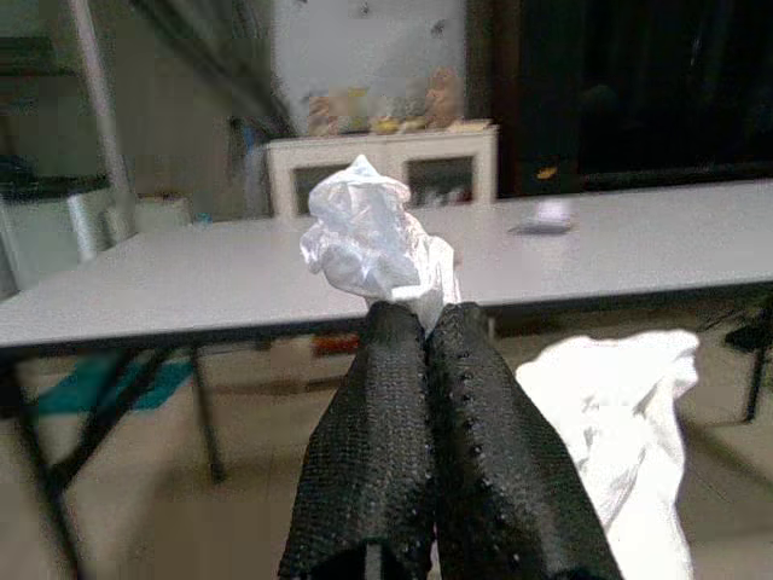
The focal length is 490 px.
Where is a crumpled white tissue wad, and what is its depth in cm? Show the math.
Pixel: (368, 238)
Opposite edges: (310, 193), (459, 301)
Size in pixels = √((459 − 310)² + (301 − 193)²) = 184 px
Physical size ≈ 4.0 cm
Distance = focal length × physical size / size in pixels = 490 × 4.0 / 184 = 10.7 cm
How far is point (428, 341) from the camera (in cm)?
8.7
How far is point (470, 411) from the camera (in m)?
0.064
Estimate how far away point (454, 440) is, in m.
0.062
